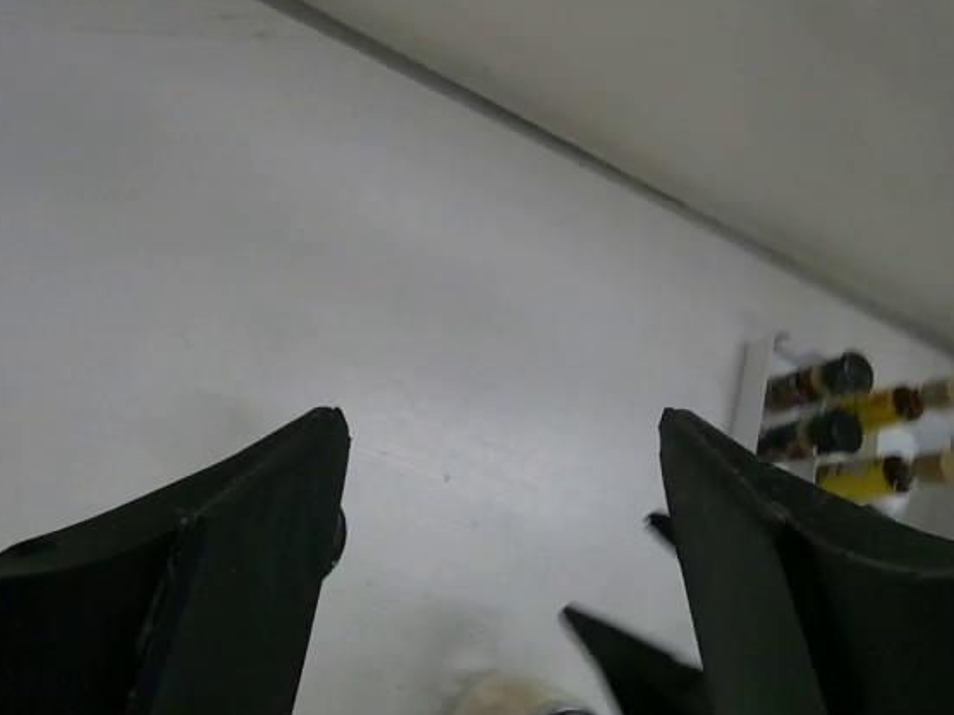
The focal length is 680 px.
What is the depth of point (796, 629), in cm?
7.5
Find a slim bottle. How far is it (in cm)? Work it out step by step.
Location: (846, 373)
Edges: (767, 392), (871, 368)
Span in the image = √((871 - 767)² + (392 - 368)²) = 107 px
Physical span ≈ 10.1 cm
Depth = focal length · physical span / span in the image = 680 · 10.1 / 107 = 64.2 cm
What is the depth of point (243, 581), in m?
0.097
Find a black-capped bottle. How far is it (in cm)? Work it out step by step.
Location: (831, 432)
Edges: (758, 442), (860, 428)
Span in the image = √((860 - 758)² + (442 - 428)²) = 103 px
Physical span ≈ 9.3 cm
Depth = focal length · physical span / span in the image = 680 · 9.3 / 103 = 61.4 cm
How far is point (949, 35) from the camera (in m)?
0.481
